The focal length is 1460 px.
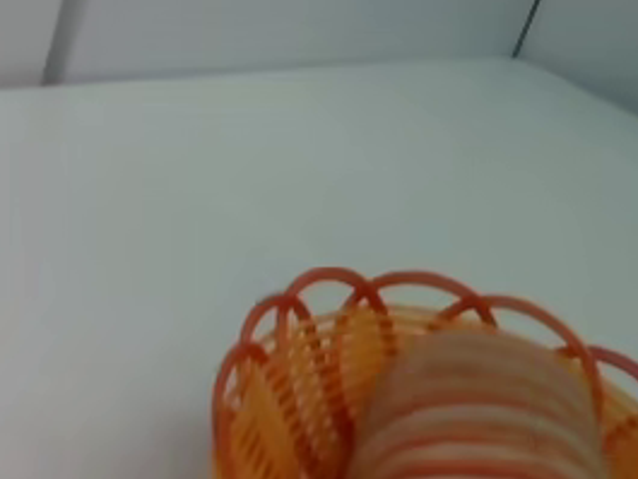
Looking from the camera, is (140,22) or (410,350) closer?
(410,350)

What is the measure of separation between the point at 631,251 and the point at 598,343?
11.8 cm

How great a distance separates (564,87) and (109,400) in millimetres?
554

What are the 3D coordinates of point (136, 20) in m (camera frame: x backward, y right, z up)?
(-0.618, -0.075, 0.091)

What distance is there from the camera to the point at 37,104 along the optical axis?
0.57 m

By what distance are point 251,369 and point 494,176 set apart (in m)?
0.35

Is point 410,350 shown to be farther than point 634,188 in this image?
No

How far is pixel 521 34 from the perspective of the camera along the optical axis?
0.92 m

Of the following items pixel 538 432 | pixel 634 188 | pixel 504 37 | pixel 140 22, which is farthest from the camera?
pixel 504 37

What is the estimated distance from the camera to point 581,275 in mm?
605

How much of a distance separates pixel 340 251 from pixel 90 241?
0.10 metres

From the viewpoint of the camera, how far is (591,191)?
2.342ft

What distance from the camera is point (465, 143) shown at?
0.72 meters

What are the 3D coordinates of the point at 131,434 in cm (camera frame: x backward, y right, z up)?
(-38.9, -4.9, -5.1)

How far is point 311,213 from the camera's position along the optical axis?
1.867 ft

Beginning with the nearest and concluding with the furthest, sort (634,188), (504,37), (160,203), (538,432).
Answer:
(538,432) → (160,203) → (634,188) → (504,37)

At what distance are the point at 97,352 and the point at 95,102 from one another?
199mm

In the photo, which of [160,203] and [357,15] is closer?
[160,203]

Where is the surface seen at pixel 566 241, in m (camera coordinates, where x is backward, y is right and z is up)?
(-0.635, 0.108, -0.001)

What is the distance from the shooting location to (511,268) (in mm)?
586

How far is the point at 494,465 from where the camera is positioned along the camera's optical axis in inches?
13.27

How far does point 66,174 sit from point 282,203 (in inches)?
3.40

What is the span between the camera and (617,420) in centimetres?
40.1
